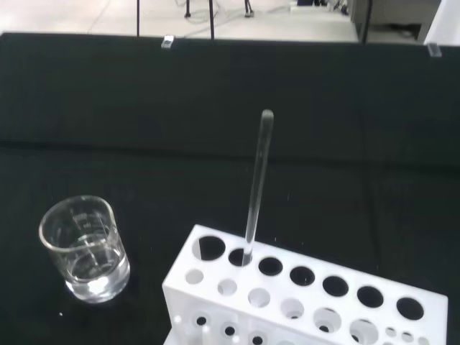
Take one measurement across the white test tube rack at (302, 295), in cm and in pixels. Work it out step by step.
Real size ~ 20.4 cm
Edge pixels: (162, 284), (406, 284)
Apparent size = 406 - 162 = 244 px
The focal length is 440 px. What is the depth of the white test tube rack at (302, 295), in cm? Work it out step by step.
Depth = focal length * real size / apparent size = 440 * 20.4 / 244 = 36.8 cm
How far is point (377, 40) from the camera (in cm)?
227.5
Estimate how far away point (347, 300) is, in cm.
36.0
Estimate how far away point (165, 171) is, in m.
0.60
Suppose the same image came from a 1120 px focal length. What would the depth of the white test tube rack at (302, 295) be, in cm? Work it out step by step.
Depth = focal length * real size / apparent size = 1120 * 20.4 / 244 = 93.6 cm
